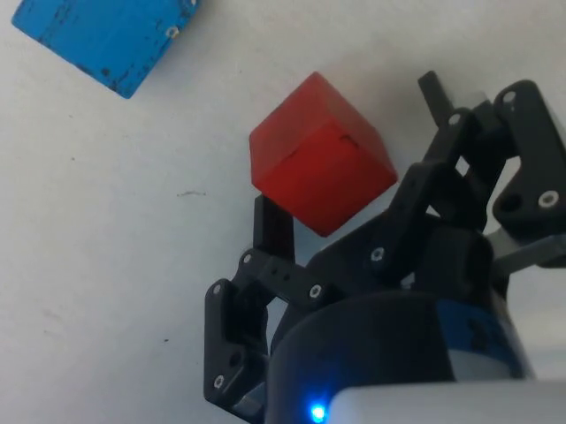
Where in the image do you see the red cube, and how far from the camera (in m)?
(320, 152), 0.235 m

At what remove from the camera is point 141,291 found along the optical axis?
1.125 feet

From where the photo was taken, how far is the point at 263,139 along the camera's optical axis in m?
0.26

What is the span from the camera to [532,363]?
1.391 feet

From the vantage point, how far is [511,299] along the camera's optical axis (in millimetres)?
378

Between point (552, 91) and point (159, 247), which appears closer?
point (552, 91)

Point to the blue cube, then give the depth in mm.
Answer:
(102, 40), 199 mm

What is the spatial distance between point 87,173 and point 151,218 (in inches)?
1.69

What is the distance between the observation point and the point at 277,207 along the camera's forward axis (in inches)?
10.01

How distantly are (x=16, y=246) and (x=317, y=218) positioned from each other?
0.18m

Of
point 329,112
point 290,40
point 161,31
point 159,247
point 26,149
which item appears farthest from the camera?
point 159,247

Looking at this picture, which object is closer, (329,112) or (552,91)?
(329,112)

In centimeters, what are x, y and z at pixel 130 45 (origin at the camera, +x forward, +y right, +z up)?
(20.2, -5.7, 6.6)

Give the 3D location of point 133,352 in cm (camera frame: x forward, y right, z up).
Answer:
(37.6, -10.5, -9.1)

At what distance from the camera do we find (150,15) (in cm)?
19.6

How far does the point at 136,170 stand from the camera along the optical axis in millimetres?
290

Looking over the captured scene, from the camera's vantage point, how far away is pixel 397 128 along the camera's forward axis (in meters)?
0.29

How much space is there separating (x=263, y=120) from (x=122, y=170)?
81 mm

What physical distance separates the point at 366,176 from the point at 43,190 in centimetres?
17.4
